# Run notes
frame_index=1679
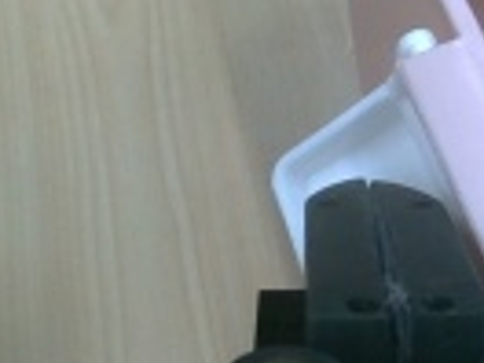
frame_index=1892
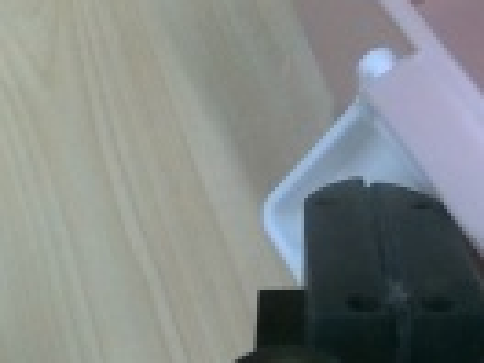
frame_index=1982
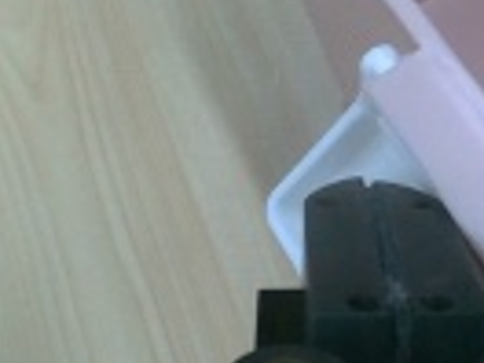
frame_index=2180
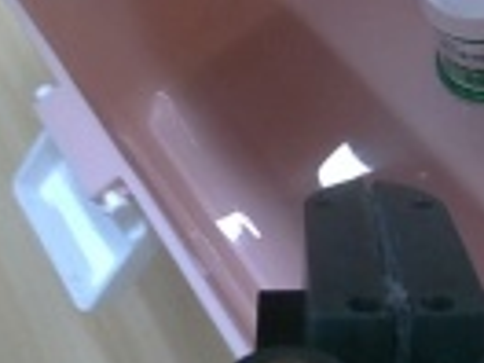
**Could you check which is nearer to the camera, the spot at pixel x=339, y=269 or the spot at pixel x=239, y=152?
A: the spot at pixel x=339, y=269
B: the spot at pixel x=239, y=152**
A

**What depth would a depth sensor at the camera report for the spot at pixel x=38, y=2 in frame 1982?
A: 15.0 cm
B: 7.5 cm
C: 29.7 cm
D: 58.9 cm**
C

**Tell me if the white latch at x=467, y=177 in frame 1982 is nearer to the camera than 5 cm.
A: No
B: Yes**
A

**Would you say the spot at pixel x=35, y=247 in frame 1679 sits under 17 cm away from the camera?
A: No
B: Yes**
A

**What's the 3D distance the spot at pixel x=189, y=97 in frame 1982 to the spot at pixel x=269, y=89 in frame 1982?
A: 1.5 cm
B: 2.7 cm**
B

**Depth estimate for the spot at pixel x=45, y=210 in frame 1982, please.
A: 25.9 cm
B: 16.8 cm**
A

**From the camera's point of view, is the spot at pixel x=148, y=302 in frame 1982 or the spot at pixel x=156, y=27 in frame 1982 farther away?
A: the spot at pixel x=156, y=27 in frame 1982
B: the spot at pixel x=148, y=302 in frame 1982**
A

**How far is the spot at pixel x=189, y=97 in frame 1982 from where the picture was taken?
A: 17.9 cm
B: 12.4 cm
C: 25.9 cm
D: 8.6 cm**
C

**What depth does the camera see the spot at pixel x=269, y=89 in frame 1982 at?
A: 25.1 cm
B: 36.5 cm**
A

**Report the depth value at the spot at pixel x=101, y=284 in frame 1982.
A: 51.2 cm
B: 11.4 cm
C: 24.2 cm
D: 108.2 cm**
C

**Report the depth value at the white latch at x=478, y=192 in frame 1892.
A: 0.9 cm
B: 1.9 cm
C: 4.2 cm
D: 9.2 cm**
D

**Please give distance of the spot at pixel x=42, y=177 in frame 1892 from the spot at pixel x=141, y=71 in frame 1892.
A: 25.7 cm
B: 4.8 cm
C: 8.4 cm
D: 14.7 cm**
B

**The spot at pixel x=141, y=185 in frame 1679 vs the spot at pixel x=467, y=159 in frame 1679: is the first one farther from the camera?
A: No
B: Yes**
B

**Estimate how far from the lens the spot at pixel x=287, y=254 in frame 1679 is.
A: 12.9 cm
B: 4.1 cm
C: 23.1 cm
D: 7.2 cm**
C

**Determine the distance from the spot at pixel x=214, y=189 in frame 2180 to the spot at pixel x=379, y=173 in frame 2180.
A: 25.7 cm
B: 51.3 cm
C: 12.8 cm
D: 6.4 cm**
D

